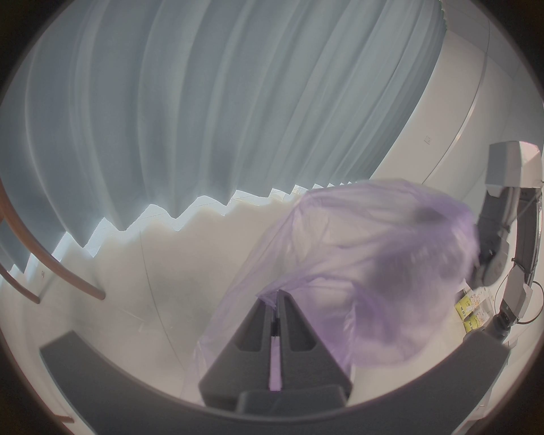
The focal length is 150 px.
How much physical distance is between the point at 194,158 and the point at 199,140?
63 mm

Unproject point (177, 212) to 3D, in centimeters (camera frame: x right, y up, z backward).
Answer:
(-34.1, 2.0, -47.9)

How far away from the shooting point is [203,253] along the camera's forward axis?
477 millimetres

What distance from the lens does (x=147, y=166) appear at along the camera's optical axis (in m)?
0.37

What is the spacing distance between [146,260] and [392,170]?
2.33m

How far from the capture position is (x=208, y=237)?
53.0 cm

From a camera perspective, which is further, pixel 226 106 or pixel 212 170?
pixel 212 170

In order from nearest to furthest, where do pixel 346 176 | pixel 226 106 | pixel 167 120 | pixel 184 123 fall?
1. pixel 167 120
2. pixel 184 123
3. pixel 226 106
4. pixel 346 176

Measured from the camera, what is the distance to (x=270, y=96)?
0.43 metres

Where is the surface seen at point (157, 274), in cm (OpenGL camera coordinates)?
(-35.1, -17.4, -36.9)

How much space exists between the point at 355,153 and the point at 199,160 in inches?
43.30

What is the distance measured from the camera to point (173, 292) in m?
0.36

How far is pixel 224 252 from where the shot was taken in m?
0.51

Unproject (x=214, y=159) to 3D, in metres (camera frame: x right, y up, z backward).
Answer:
(-0.210, 0.217, -0.502)

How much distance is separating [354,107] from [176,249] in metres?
1.07

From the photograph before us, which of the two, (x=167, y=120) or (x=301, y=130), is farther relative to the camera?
(x=301, y=130)

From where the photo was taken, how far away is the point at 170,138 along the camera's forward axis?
0.29m

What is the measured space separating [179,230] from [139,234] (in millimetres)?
152

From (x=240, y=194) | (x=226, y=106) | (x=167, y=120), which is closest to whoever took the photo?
(x=167, y=120)

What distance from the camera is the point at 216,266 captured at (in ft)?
1.53

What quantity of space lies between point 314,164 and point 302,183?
0.15 metres

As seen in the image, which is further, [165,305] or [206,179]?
[206,179]

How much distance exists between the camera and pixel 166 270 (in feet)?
1.28
